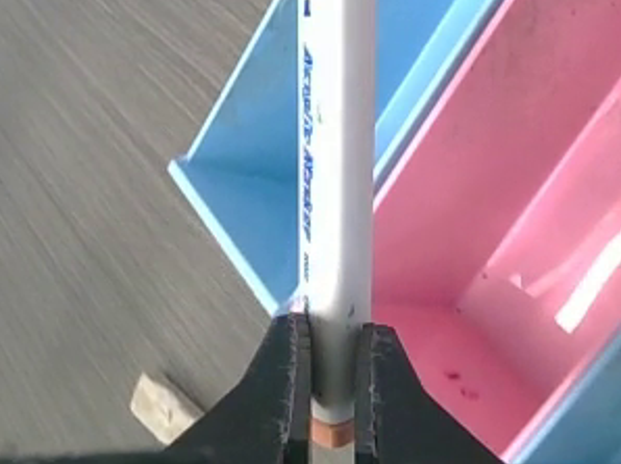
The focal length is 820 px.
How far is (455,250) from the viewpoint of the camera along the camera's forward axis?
0.834 feet

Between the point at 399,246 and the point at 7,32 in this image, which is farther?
the point at 7,32

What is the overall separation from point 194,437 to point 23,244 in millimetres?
425

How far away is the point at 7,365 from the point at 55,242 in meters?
0.083

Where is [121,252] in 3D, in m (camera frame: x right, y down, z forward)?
(-0.095, 0.011, 0.419)

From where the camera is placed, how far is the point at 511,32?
0.666ft

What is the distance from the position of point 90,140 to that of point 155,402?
157 millimetres

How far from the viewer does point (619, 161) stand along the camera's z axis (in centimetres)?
24.3

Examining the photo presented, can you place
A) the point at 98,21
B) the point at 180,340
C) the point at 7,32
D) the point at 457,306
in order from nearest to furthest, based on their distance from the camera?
the point at 457,306
the point at 180,340
the point at 98,21
the point at 7,32

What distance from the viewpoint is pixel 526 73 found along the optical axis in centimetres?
21.7

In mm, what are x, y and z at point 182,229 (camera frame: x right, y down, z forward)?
(-60, -1, 388)

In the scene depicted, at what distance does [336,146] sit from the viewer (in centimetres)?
14.0

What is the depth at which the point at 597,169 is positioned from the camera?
0.247 m

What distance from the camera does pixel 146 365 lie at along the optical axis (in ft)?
1.300

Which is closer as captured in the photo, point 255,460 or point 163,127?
point 255,460

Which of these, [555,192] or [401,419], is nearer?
[401,419]

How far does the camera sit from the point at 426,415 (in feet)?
0.317

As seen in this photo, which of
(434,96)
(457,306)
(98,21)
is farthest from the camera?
(98,21)

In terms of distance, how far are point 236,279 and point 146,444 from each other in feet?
0.319

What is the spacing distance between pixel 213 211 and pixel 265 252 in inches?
0.84

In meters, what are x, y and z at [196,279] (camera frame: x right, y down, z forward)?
(-0.051, 0.022, 0.377)

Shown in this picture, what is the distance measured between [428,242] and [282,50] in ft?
0.260

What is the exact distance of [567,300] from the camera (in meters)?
0.249
